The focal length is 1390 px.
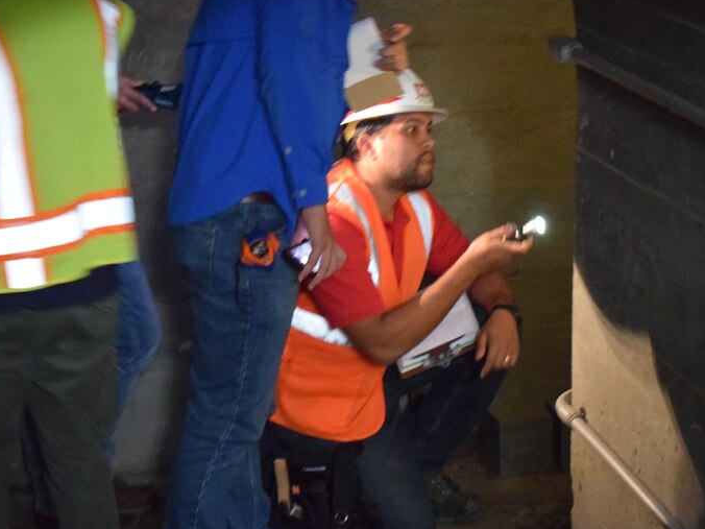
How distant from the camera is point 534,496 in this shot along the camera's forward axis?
4.64 metres

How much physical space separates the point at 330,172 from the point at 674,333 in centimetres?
147

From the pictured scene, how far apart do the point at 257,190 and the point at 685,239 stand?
43.7 inches

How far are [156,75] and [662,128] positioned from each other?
2.05 metres

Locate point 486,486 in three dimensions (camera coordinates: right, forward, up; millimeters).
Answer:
(455, 4727, -754)

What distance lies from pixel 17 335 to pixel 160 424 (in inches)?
71.6

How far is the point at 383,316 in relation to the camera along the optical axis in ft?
12.8

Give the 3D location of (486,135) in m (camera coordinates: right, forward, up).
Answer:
(0.45, 4.66, 0.43)

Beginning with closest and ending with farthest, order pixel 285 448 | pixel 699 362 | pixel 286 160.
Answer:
pixel 699 362 < pixel 286 160 < pixel 285 448

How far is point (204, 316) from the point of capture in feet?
11.7

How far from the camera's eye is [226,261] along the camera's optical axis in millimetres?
3471

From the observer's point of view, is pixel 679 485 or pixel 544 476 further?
pixel 544 476

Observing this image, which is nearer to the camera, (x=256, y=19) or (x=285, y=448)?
(x=256, y=19)

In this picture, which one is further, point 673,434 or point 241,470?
point 241,470

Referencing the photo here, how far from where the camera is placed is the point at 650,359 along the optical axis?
303cm

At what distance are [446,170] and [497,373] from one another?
727 mm

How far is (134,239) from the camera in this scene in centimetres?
311

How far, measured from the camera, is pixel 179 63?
4.42 metres

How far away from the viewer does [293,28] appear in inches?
129

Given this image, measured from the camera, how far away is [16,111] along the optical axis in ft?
9.26

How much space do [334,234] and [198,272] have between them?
1.65 ft

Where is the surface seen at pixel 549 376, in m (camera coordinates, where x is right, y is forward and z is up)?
(0.69, 4.86, -0.39)

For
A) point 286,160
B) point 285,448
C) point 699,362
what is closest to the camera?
point 699,362
